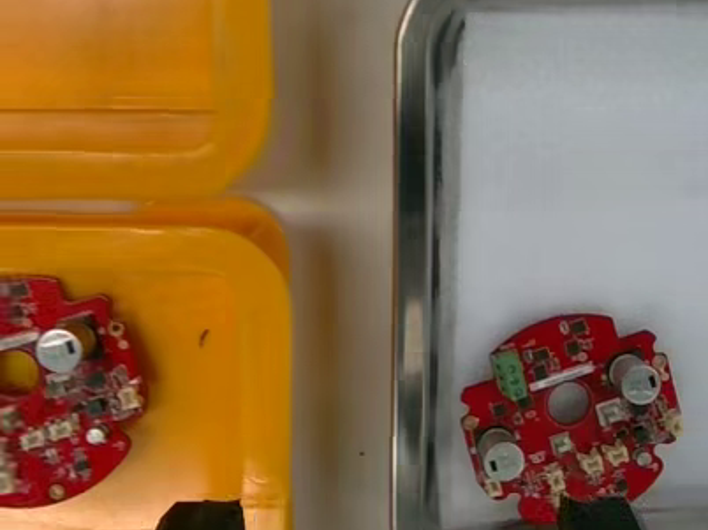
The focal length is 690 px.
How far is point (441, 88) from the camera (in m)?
0.261
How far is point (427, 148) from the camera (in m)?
0.242
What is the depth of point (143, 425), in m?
0.281
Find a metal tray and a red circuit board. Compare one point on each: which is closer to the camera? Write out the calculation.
Metal tray: pixel (430, 32), depth ≈ 23.2 cm
Red circuit board: pixel (608, 444), depth ≈ 29.0 cm
Comparison: 23.2 < 29.0
Closer: metal tray
